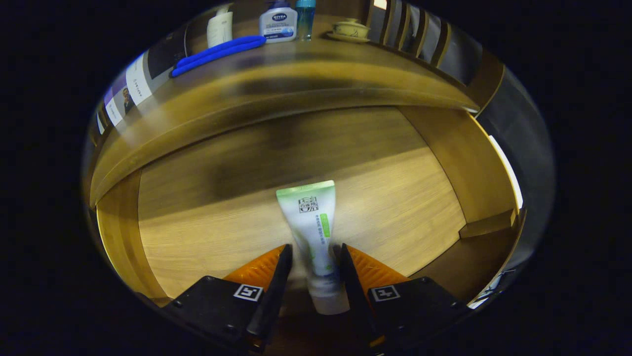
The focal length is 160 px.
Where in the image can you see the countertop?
(276, 79)

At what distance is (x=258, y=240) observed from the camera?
0.14 metres

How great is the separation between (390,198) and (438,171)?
0.11 m

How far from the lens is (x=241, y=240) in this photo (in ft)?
0.46

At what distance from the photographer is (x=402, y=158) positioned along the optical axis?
0.19m

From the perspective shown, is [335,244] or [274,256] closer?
[274,256]

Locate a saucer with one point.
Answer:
(348, 38)

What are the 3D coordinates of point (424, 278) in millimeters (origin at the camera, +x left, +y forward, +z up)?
(-60, 62, -61)

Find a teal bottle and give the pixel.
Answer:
(305, 17)

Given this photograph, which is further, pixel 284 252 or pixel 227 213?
pixel 227 213

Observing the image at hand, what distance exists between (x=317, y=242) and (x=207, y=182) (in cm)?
14.7

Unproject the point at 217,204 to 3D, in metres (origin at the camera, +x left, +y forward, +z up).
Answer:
(0.111, 0.149, -0.025)

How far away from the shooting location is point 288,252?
0.12 metres

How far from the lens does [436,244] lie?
151mm

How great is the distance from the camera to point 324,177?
0.564 ft

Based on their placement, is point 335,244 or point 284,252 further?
point 335,244

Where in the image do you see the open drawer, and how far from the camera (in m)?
(197, 232), 0.135 m

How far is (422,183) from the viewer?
18.1 cm

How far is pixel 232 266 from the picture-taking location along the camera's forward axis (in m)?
0.13

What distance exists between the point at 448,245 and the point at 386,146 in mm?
182

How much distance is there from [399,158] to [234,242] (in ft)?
0.74

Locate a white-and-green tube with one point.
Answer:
(312, 232)

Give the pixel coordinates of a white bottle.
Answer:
[278, 23]
